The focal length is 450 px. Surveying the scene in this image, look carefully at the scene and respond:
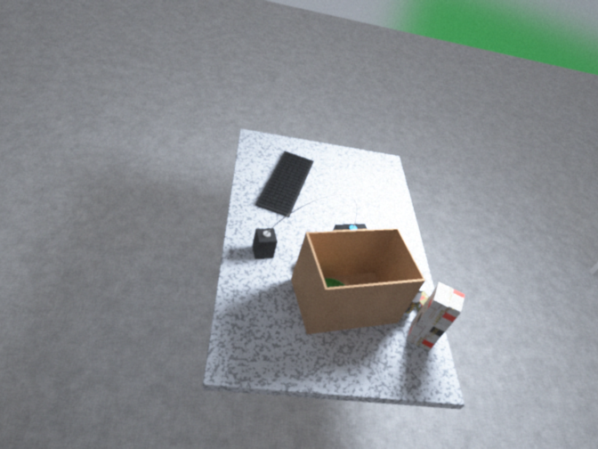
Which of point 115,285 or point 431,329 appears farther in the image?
point 115,285

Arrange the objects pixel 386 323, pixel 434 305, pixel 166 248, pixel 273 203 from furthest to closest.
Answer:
pixel 166 248
pixel 273 203
pixel 386 323
pixel 434 305

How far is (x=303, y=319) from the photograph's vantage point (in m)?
1.330

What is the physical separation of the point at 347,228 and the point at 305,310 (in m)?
0.335

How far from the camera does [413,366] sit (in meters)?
1.308

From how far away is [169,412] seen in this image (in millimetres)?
1861

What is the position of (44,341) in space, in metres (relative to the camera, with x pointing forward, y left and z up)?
(1.957, 1.085, -0.498)

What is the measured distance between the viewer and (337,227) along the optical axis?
1498 millimetres

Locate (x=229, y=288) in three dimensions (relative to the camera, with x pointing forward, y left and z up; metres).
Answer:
(1.366, 0.209, -0.191)

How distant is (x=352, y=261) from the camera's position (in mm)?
1443

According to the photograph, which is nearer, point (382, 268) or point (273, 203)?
point (382, 268)

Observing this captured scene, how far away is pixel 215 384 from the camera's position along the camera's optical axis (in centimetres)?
115.5

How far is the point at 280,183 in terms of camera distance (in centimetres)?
172.3

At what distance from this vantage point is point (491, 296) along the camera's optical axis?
8.800ft

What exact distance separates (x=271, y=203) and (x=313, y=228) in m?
0.175

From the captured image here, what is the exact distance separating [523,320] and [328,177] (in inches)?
62.64

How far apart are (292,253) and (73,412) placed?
3.615 feet
